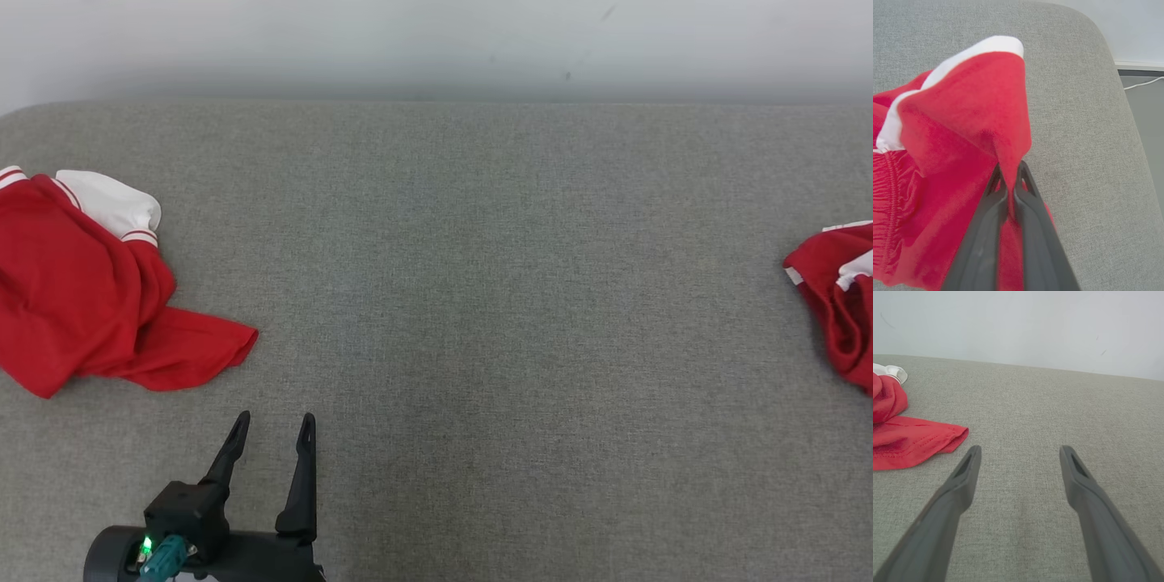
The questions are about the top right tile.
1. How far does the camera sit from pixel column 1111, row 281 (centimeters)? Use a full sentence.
Pixel column 1111, row 281 appears at a camera distance of 19.6 centimeters.
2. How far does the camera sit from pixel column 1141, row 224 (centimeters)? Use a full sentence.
Pixel column 1141, row 224 appears at a camera distance of 22.1 centimeters.
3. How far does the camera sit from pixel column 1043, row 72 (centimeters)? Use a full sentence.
Pixel column 1043, row 72 appears at a camera distance of 24.6 centimeters.
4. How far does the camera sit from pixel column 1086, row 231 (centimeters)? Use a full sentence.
Pixel column 1086, row 231 appears at a camera distance of 20.3 centimeters.
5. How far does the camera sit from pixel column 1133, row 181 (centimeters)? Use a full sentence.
Pixel column 1133, row 181 appears at a camera distance of 23.6 centimeters.
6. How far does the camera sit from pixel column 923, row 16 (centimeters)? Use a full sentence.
Pixel column 923, row 16 appears at a camera distance of 24.1 centimeters.
